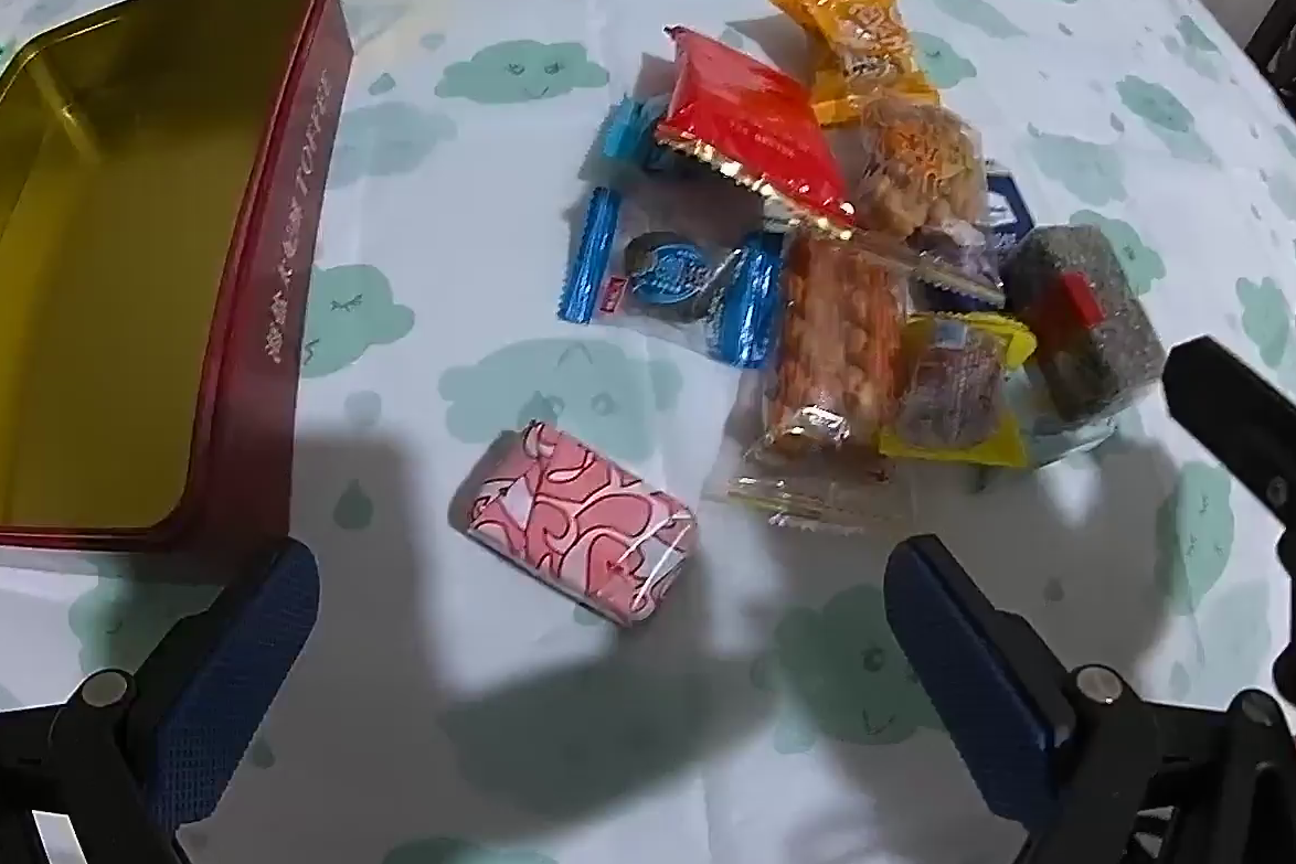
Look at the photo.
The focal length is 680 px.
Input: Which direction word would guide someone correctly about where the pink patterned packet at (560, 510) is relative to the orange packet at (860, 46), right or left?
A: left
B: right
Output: A: left
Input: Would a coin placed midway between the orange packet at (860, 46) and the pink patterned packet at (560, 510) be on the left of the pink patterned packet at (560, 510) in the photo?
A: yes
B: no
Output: B: no
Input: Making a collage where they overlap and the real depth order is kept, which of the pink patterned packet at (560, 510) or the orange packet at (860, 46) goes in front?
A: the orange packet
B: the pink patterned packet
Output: B: the pink patterned packet
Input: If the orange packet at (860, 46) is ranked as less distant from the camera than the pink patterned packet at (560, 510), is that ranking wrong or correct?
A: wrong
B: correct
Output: A: wrong
